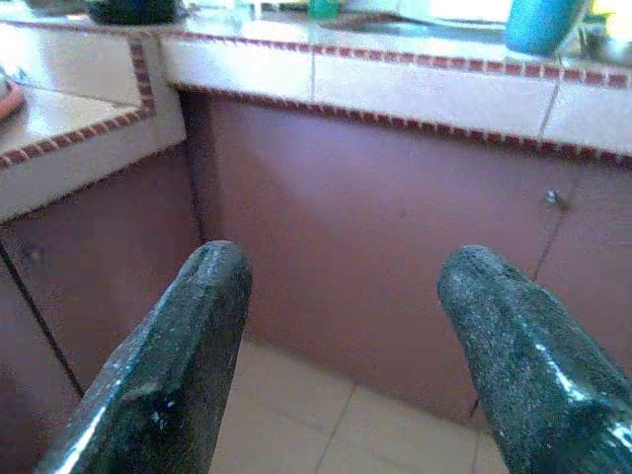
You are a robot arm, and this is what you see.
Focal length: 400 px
The 3D distance between the spot at pixel (490, 408) and the spot at pixel (71, 79) comes to 793 mm.
From the camera, the spot at pixel (483, 88) is more distant than the spot at pixel (490, 408) by 357 mm.
The distance between the lens and the spot at pixel (212, 328) is 70 mm.
The spot at pixel (584, 57) appears at a camera distance of 434 mm.
The range from the camera to the spot at pixel (580, 140) is 419 mm.
